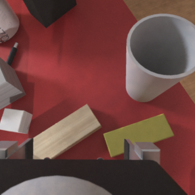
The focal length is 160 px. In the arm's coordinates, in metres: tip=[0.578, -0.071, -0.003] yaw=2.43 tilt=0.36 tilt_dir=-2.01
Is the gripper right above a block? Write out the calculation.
Block: pixel (65, 134)
Spot straight below the gripper: (87, 149)
Offset right in the image ~ -0.026 m
Offset up in the image ~ 0.018 m
Image right, in the arm's axes = (cos(yaw), sin(yaw)) = (cos(2.43), sin(2.43)) = (-0.757, 0.653)
Image up, in the arm's axes = (-sin(yaw), cos(yaw)) = (-0.653, -0.757)
Move = offset right * image right + offset up * image up = -0.026 * (-0.757, 0.653) + 0.018 * (-0.653, -0.757) = (0.008, -0.031) m
Goal = tip + move = (0.578, -0.071) + (0.008, -0.031) = (0.586, -0.102) m
Length of the move = sqrt(0.008**2 + (-0.031)**2) = 0.032 m
Lined up (within 0.02 m)? 0.032 >= 0.02, so no
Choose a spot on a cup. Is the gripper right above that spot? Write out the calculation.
Cup: pixel (161, 54)
Spot straight below the gripper: (87, 149)
Offset right in the image ~ 0.095 m
Offset up in the image ~ 0.110 m
Image right, in the arm's axes = (cos(yaw), sin(yaw)) = (cos(2.43), sin(2.43)) = (-0.757, 0.653)
Image up, in the arm's axes = (-sin(yaw), cos(yaw)) = (-0.653, -0.757)
Move = offset right * image right + offset up * image up = 0.095 * (-0.757, 0.653) + 0.110 * (-0.653, -0.757) = (-0.144, -0.021) m
Goal = tip + move = (0.578, -0.071) + (-0.144, -0.021) = (0.434, -0.092) m
Length of the move = sqrt((-0.144)**2 + (-0.021)**2) = 0.146 m
Lined up (within 0.02 m)? 0.146 >= 0.02, so no
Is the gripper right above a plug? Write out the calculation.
Plug: pixel (12, 54)
Spot straight below the gripper: (87, 149)
Offset right in the image ~ -0.127 m
Offset up in the image ~ 0.149 m
Image right, in the arm's axes = (cos(yaw), sin(yaw)) = (cos(2.43), sin(2.43)) = (-0.757, 0.653)
Image up, in the arm's axes = (-sin(yaw), cos(yaw)) = (-0.653, -0.757)
Move = offset right * image right + offset up * image up = -0.127 * (-0.757, 0.653) + 0.149 * (-0.653, -0.757) = (-0.001, -0.196) m
Goal = tip + move = (0.578, -0.071) + (-0.001, -0.196) = (0.577, -0.267) m
Length of the move = sqrt((-0.001)**2 + (-0.196)**2) = 0.196 m
Lined up (within 0.02 m)? 0.196 >= 0.02, so no
